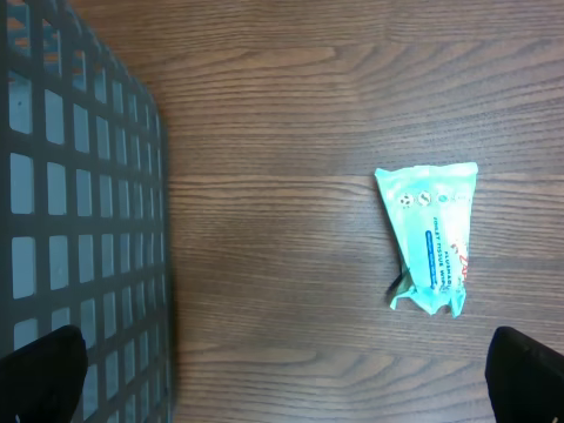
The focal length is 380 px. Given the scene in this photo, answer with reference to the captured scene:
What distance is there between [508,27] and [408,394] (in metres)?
0.34

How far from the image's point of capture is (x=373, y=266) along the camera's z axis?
1.141 ft

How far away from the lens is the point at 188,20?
38.3 centimetres

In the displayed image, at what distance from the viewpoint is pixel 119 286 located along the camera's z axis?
0.829ft

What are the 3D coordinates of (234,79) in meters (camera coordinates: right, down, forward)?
(-0.047, -0.129, 0.373)

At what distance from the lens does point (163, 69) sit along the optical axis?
15.14 inches

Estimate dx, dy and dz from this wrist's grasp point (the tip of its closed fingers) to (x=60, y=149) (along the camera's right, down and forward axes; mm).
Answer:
(-113, -66, 101)

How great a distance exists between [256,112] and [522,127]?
23.9 centimetres

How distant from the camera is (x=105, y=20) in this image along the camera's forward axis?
1.302 ft

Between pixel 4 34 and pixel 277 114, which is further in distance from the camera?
pixel 277 114

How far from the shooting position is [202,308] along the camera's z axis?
0.37 metres

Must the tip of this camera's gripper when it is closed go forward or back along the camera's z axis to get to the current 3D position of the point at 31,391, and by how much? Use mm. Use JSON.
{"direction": "back", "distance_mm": 22}

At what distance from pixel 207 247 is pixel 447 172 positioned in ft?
0.76

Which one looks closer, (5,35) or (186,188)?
(5,35)

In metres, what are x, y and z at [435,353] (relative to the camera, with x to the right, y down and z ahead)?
(0.136, 0.126, 0.338)

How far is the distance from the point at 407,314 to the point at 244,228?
0.17 metres

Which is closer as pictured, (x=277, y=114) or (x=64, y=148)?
(x=64, y=148)

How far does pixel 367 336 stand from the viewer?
0.35 metres

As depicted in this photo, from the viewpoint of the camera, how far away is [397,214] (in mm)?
325

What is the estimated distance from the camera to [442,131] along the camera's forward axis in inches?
13.50

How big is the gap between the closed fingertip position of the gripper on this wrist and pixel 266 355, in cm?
28.4

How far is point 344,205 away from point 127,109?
199 millimetres

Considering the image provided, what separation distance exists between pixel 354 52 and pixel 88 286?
29.7 centimetres

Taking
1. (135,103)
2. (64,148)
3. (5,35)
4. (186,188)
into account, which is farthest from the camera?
(186,188)

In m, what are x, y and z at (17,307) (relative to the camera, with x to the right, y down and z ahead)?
(-0.111, 0.040, 0.157)

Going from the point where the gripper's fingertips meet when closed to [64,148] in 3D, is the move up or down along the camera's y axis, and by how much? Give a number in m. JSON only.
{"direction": "up", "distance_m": 0.067}

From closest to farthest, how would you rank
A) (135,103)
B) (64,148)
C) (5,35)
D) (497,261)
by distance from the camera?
(5,35) < (64,148) < (135,103) < (497,261)
